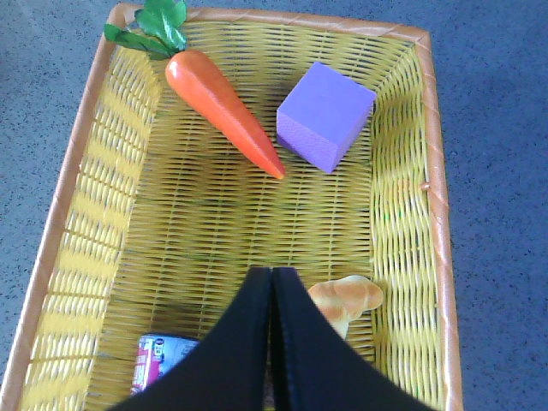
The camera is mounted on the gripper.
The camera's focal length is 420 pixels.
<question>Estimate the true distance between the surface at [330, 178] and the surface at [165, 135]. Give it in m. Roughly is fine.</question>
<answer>0.16</answer>
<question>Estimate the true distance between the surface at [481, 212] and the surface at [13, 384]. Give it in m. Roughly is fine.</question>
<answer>0.39</answer>
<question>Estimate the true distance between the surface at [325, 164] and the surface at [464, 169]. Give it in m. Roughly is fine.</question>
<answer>0.14</answer>
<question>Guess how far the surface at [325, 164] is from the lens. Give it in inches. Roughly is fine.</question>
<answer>15</answer>
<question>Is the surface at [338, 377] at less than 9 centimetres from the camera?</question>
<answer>Yes</answer>
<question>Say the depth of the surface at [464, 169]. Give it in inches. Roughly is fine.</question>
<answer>16</answer>
